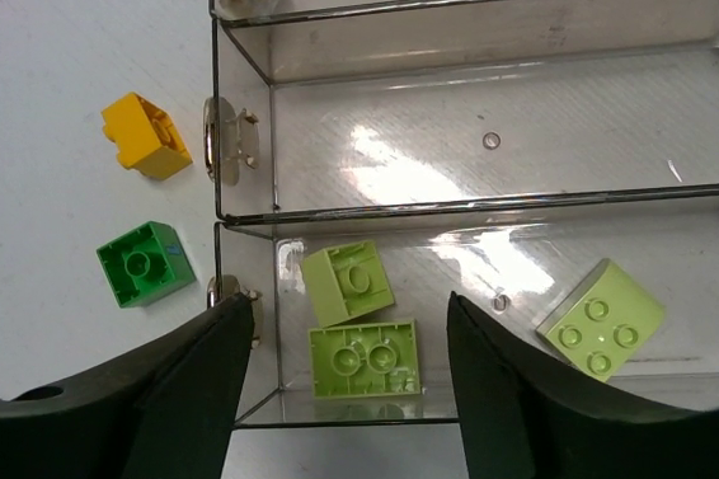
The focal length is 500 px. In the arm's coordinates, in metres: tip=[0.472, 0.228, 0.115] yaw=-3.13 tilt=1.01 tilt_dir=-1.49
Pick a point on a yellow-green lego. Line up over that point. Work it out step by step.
Yellow-green lego: pixel (346, 276)
Going straight down, the gripper lands at: (372, 308)
Gap right in the picture ~ -0.011 m
Gap up in the picture ~ 0.013 m
Picture right, in the arm's axes = (cos(yaw), sin(yaw)) = (cos(-3.13), sin(-3.13)) = (-1.000, -0.012)
Picture up, in the arm's axes = (-sin(yaw), cos(yaw)) = (0.012, -1.000)
Move = gap right * picture right + gap up * picture up = -0.011 * (-1.000, -0.012) + 0.013 * (0.012, -1.000) = (0.011, -0.013) m
New position = tip + move = (0.472, 0.228) + (0.011, -0.013) = (0.483, 0.215) m
Length of the move = sqrt(0.011**2 + (-0.013)**2) = 0.017 m
Lined up before moving (within 0.02 m)? 0.017 < 0.02, so yes
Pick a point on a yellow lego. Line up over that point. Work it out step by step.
Yellow lego: pixel (142, 130)
Going straight down, the gripper lands at: (372, 308)
Gap right in the picture ~ -0.108 m
Gap up in the picture ~ 0.081 m
Picture right, in the arm's axes = (cos(yaw), sin(yaw)) = (cos(-3.13), sin(-3.13)) = (-1.000, -0.012)
Picture up, in the arm's axes = (-sin(yaw), cos(yaw)) = (0.012, -1.000)
Move = gap right * picture right + gap up * picture up = -0.108 * (-1.000, -0.012) + 0.081 * (0.012, -1.000) = (0.109, -0.080) m
New position = tip + move = (0.472, 0.228) + (0.109, -0.080) = (0.581, 0.148) m
Length of the move = sqrt(0.109**2 + (-0.080)**2) = 0.135 m
Lined up before moving (within 0.02 m)? 0.135 >= 0.02, so no
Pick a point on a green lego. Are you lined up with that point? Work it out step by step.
Green lego: pixel (607, 317)
Going straight down, the gripper lands at: (372, 308)
Gap right in the picture ~ 0.100 m
Gap up in the picture ~ -0.003 m
Picture right, in the arm's axes = (cos(yaw), sin(yaw)) = (cos(-3.13), sin(-3.13)) = (-1.000, -0.012)
Picture up, in the arm's axes = (-sin(yaw), cos(yaw)) = (0.012, -1.000)
Move = gap right * picture right + gap up * picture up = 0.100 * (-1.000, -0.012) + (-0.003) * (0.012, -1.000) = (-0.100, 0.002) m
New position = tip + move = (0.472, 0.228) + (-0.100, 0.002) = (0.372, 0.230) m
Length of the move = sqrt((-0.100)**2 + 0.002**2) = 0.100 m
Lined up (within 0.02 m)? 0.100 >= 0.02, so no
